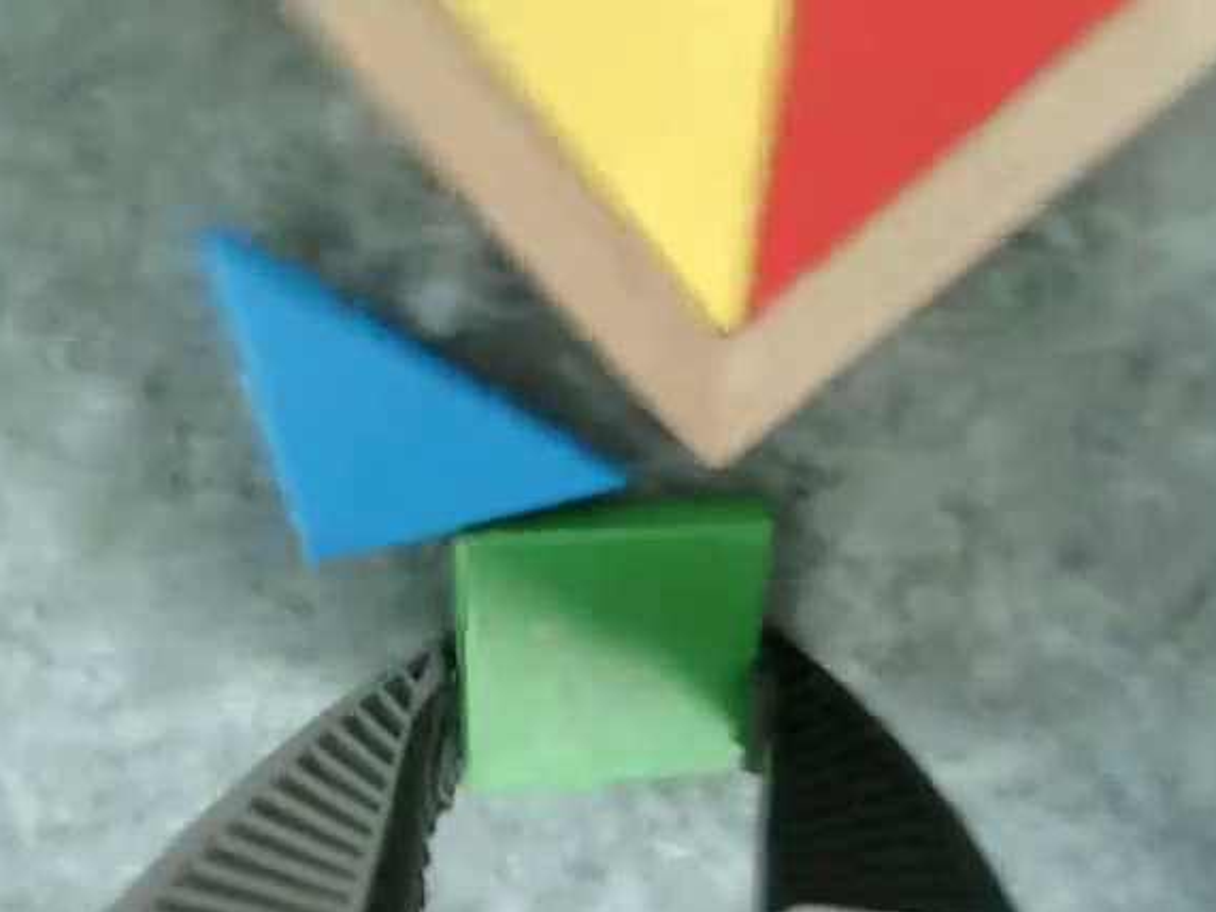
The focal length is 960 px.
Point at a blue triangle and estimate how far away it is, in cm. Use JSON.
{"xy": [380, 435], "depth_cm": 9.8}
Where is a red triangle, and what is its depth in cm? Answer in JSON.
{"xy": [912, 107], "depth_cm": 8.7}
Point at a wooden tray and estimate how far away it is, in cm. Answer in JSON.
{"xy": [552, 235], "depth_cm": 9.0}
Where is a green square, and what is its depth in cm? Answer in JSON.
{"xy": [603, 640], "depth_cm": 10.6}
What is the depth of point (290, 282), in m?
0.094
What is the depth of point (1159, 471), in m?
0.115
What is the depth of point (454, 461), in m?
0.100
